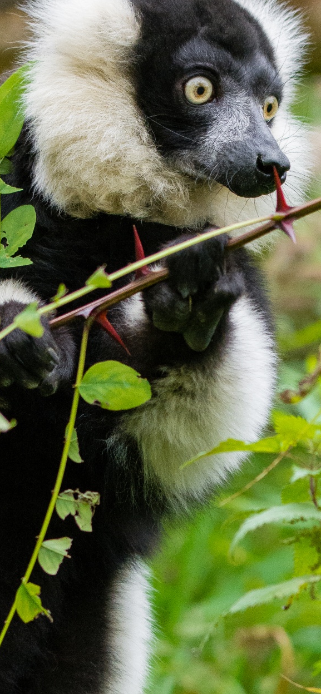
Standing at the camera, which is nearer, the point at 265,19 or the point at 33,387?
the point at 33,387

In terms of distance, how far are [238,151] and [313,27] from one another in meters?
7.10

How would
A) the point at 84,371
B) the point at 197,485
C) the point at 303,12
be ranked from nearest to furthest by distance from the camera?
1. the point at 84,371
2. the point at 197,485
3. the point at 303,12

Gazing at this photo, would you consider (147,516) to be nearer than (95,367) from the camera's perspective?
No

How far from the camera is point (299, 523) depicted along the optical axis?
689cm

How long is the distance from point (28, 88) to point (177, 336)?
0.97 m

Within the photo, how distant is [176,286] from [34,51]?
1704 millimetres

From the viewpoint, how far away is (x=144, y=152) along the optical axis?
6690mm

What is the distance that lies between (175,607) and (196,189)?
493cm

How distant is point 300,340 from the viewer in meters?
11.0

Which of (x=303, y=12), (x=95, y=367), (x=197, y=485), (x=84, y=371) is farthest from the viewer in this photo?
(x=303, y=12)

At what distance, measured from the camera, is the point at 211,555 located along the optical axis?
40.8ft

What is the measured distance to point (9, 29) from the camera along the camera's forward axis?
12.6 m

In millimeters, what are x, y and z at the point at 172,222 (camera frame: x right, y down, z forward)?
(34, -362, 6899)

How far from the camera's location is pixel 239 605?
646cm

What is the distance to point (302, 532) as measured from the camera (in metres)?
6.60

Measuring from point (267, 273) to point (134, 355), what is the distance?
7777 mm

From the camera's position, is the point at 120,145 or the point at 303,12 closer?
the point at 120,145

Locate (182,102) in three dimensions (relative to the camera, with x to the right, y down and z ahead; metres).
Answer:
(0.06, -0.71, 6.85)

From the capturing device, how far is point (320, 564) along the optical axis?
615 cm

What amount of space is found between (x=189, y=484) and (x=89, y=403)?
2.34ft

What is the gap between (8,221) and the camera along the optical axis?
527 cm

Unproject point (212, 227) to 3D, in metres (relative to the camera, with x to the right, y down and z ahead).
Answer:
(0.15, -0.33, 6.64)
